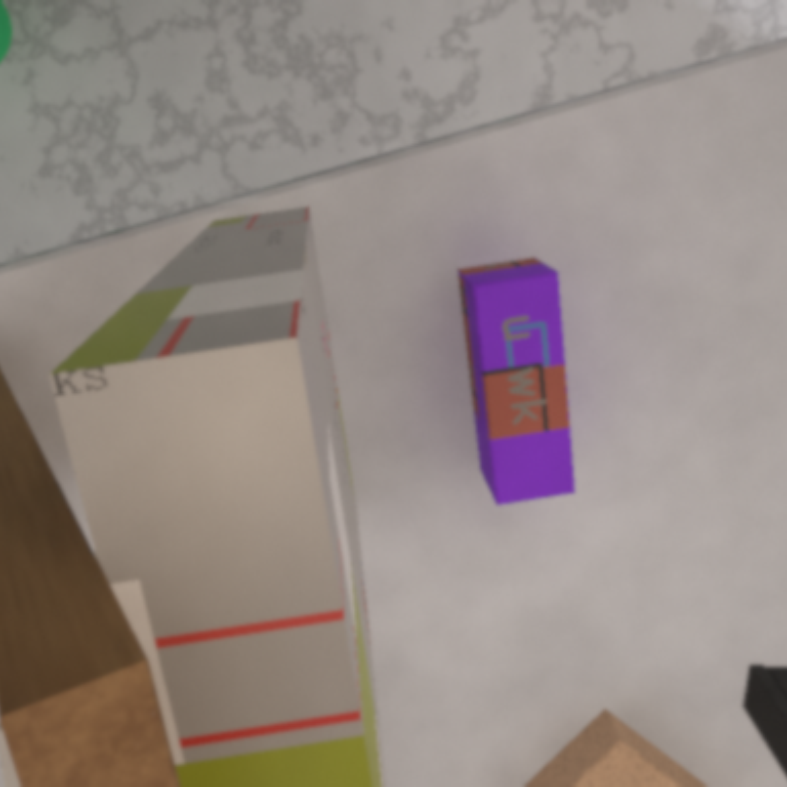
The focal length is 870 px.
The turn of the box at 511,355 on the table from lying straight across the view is 82°.
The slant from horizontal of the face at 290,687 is 0°.
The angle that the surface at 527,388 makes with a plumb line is 90°.
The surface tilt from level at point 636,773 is 0°.
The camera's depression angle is 72°.
